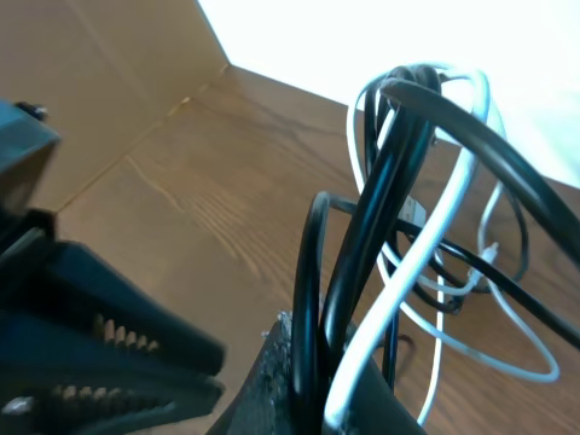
[INFO] depth to pixel column 56, row 273: 0.150 m
[INFO] range pixel column 497, row 105 to pixel column 128, row 293: 0.500 m
[INFO] pixel column 232, row 190 depth from viewpoint: 0.721 m
[INFO] viewer distance to pixel column 128, row 293: 0.160 m
[INFO] pixel column 497, row 105 distance from lens: 0.491 m
